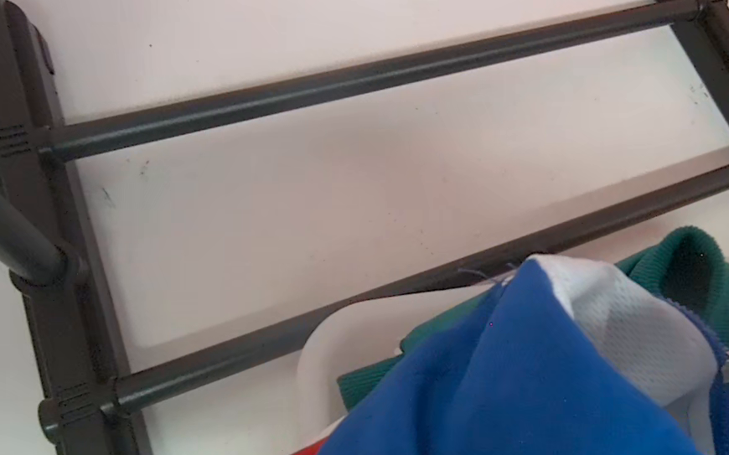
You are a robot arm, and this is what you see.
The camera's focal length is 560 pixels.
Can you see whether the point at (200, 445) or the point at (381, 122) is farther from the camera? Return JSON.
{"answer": "point at (381, 122)"}

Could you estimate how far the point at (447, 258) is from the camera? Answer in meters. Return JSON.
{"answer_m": 0.402}

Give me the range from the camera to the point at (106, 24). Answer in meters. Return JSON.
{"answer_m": 0.473}

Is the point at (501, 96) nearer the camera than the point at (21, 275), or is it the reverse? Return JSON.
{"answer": "point at (21, 275)"}

